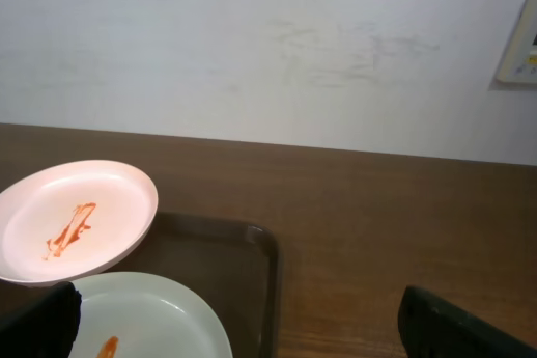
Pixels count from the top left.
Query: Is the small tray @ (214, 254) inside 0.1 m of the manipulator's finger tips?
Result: Nope
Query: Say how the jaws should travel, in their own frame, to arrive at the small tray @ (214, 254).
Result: 0.027 m left; 0.153 m down; 0.221 m forward
